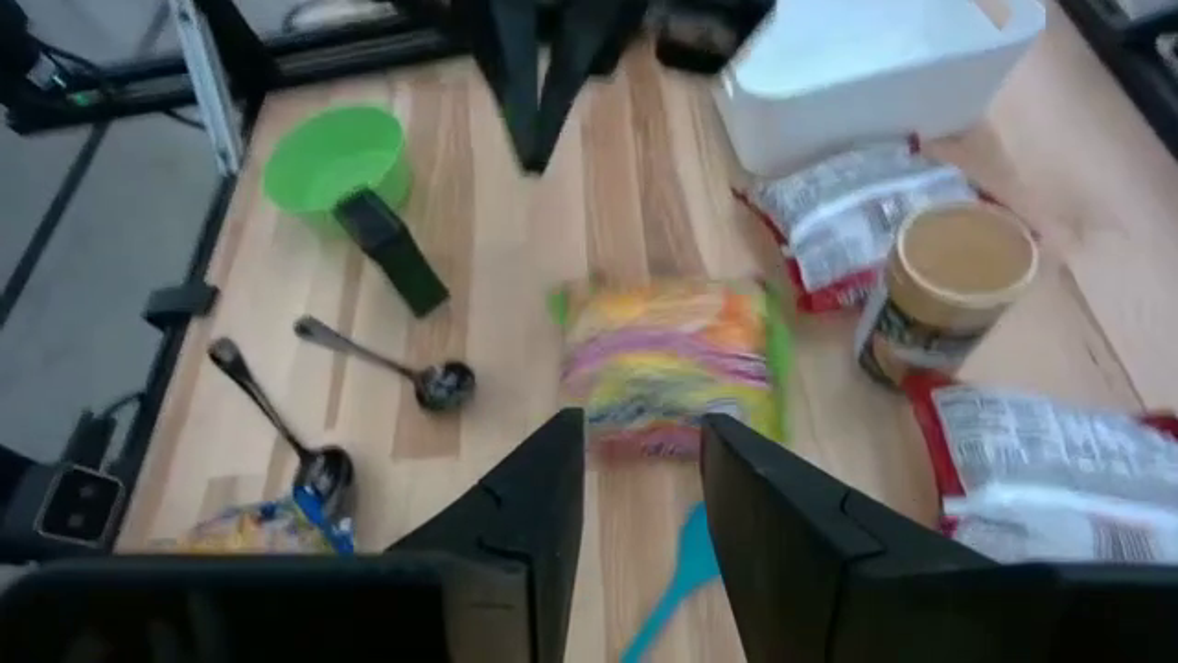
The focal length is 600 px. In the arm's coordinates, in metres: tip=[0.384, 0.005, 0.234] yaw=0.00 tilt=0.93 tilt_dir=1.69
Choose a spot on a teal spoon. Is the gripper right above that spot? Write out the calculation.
Teal spoon: at (696, 569)
Where the gripper would land: (684, 614)
Offset right in the picture: about 0.008 m
Offset up in the picture: about 0.021 m
Picture right, in the arm's axes = (cos(yaw), sin(yaw)) = (cos(0.00), sin(0.00)) = (1.000, 0.000)
Picture up, in the arm's axes = (-sin(yaw), cos(yaw)) = (0.000, 1.000)
Move = offset right * picture right + offset up * picture up = 0.008 * (1.000, 0.000) + 0.021 * (0.000, 1.000) = (0.008, 0.021) m
Target = tip + move = (0.384, 0.005) + (0.008, 0.021) = (0.392, 0.026) m
Length of the move = sqrt(0.008^2 + 0.021^2) = 0.022 m
Lined up (within 0.02 m)? 0.022 >= 0.02, so no
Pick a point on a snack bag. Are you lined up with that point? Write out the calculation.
Snack bag: at (676, 347)
Where the gripper would land: (684, 614)
Offset right in the picture: about 0.007 m
Offset up in the picture: about 0.133 m
Picture right, in the arm's axes = (cos(yaw), sin(yaw)) = (cos(0.00), sin(0.00)) = (1.000, 0.000)
Picture up, in the arm's axes = (-sin(yaw), cos(yaw)) = (0.000, 1.000)
Move = offset right * picture right + offset up * picture up = 0.007 * (1.000, 0.000) + 0.133 * (0.000, 1.000) = (0.007, 0.133) m
Target = tip + move = (0.384, 0.005) + (0.007, 0.133) = (0.391, 0.138) m
Length of the move = sqrt(0.007^2 + 0.133^2) = 0.133 m
Lined up (within 0.02 m)? 0.133 >= 0.02, so no
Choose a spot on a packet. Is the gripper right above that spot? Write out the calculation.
Packet: at (832, 210)
Where the gripper would land: (684, 614)
Offset right in the picture: about 0.110 m
Offset up in the picture: about 0.220 m
Picture right, in the arm's axes = (cos(yaw), sin(yaw)) = (cos(0.00), sin(0.00)) = (1.000, 0.000)
Picture up, in the arm's axes = (-sin(yaw), cos(yaw)) = (0.000, 1.000)
Move = offset right * picture right + offset up * picture up = 0.110 * (1.000, 0.000) + 0.220 * (0.000, 1.000) = (0.110, 0.220) m
Target = tip + move = (0.384, 0.005) + (0.110, 0.220) = (0.494, 0.225) m
Length of the move = sqrt(0.110^2 + 0.220^2) = 0.246 m
Lined up (within 0.02 m)? 0.246 >= 0.02, so no
